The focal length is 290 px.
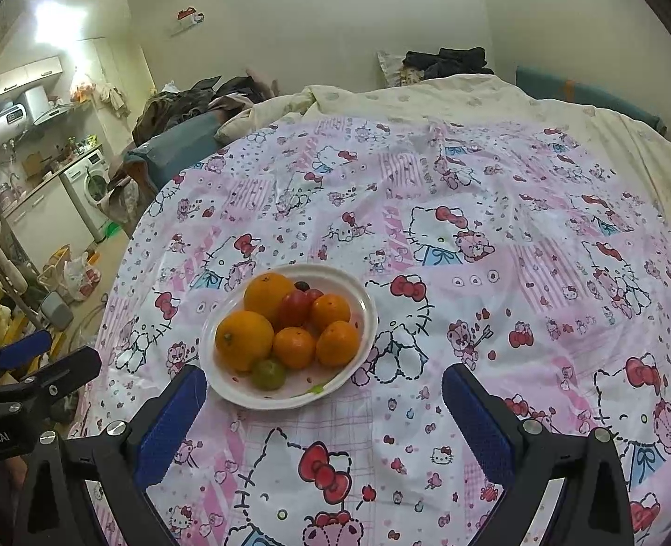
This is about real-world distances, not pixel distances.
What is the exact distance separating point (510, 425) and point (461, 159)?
0.569 meters

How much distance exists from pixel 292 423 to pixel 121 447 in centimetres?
20.3

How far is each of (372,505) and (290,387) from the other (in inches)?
5.46

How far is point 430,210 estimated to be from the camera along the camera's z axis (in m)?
0.419

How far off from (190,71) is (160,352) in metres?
1.655

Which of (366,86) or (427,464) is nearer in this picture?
(427,464)

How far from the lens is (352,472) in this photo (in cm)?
19.0

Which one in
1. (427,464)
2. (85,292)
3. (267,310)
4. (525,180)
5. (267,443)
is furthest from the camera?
(85,292)

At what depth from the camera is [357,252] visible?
1.270 ft

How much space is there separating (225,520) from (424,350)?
0.236 m

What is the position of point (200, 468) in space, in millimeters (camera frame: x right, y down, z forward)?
(-124, 180, 201)

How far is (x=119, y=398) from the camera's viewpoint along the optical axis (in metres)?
0.245

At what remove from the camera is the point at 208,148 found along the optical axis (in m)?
0.733

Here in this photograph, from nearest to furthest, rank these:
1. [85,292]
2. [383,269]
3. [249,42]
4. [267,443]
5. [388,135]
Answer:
[267,443], [383,269], [388,135], [249,42], [85,292]

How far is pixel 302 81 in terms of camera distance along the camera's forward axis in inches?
51.94

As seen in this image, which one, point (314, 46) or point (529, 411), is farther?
point (314, 46)

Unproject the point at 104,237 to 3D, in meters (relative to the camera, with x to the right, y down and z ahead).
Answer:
(-2.145, -0.363, 2.039)

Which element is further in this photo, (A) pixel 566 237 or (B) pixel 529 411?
(A) pixel 566 237

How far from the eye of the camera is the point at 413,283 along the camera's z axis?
0.319 m

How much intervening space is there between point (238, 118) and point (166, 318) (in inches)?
29.91

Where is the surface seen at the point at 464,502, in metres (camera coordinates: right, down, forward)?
(0.094, 0.161, 0.142)

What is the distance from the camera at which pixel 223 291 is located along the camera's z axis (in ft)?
1.222

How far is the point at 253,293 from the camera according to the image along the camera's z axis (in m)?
0.310
